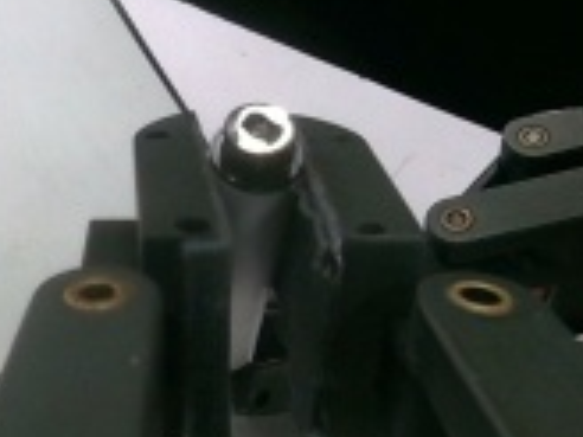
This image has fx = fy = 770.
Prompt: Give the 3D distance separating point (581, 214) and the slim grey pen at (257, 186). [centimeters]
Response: around 5.7 centimeters

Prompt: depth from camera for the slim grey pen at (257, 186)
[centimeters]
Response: around 10.2 centimeters

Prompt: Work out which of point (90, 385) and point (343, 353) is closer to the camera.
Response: point (90, 385)

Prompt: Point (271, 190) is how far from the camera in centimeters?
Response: around 10.3 centimeters

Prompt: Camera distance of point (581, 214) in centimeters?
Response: around 12.9 centimeters

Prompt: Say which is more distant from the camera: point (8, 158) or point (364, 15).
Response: point (364, 15)

